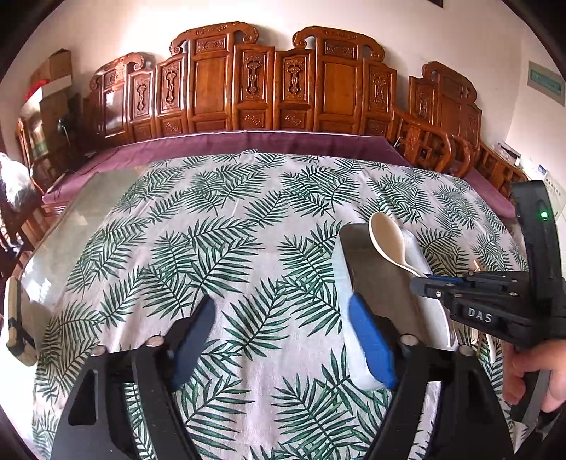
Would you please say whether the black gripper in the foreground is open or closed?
The gripper is open.
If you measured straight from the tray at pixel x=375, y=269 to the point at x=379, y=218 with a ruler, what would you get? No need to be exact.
4 in
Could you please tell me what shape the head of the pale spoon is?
The head of the spoon is oval.
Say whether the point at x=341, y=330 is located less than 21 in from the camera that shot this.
yes
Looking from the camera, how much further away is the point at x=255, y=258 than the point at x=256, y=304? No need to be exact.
2 in
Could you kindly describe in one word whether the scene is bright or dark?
Bright
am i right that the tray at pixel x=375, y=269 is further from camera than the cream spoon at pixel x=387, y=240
yes
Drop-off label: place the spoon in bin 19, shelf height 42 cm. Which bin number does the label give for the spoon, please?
Bin 19
